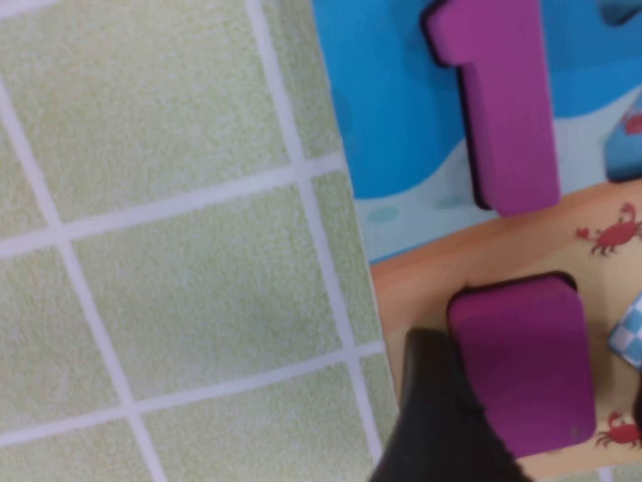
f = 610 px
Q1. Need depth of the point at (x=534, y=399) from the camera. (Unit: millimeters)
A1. 115

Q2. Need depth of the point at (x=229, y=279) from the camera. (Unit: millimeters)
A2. 124

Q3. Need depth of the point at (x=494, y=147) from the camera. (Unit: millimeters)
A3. 102

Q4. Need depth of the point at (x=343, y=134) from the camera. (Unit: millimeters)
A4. 107

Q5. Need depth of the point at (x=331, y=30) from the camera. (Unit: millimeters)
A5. 101

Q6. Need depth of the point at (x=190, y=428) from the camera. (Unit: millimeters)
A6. 134

